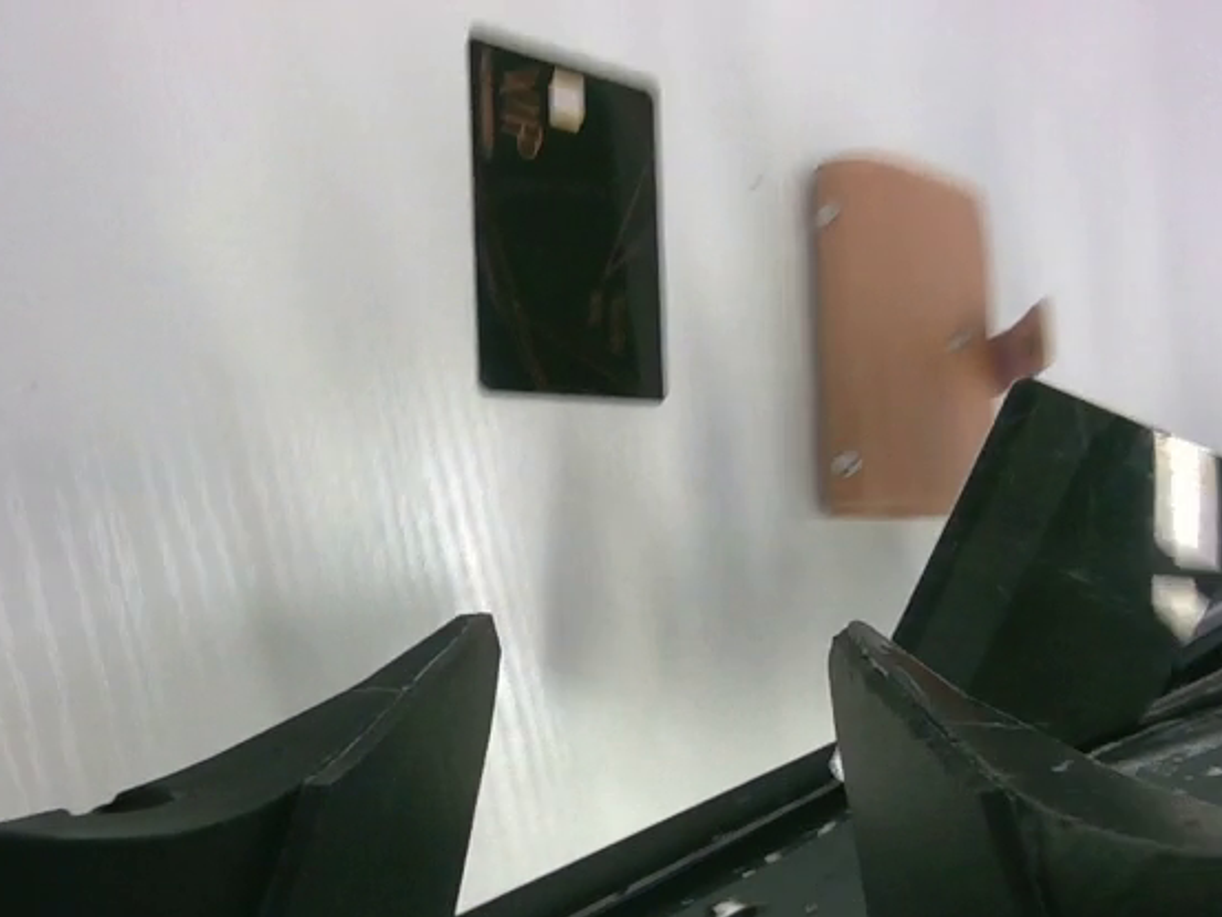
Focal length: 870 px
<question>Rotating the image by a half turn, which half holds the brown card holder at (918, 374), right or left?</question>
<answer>Left.</answer>
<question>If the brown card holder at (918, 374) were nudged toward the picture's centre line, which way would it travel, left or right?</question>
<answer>Left.</answer>
